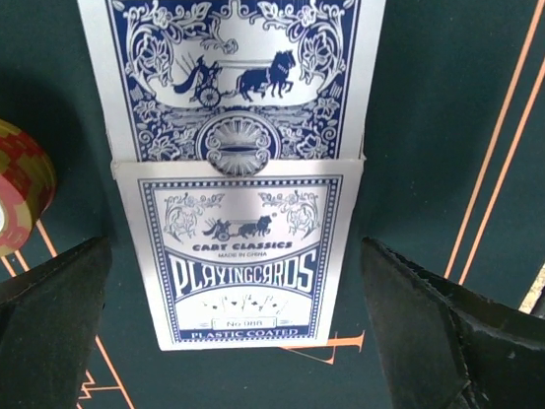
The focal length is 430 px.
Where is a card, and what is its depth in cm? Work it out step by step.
Pixel: (240, 237)
Endpoints: (137, 256), (343, 253)
Apparent span = √((343 − 137)² + (256 − 253)²) = 206 px
True span ≈ 6.4 cm
Depth = focal length × true span ÷ apparent span = 430 × 6.4 ÷ 206 = 13.4 cm
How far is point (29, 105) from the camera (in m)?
0.118
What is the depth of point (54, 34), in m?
0.106
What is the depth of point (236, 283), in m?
0.139
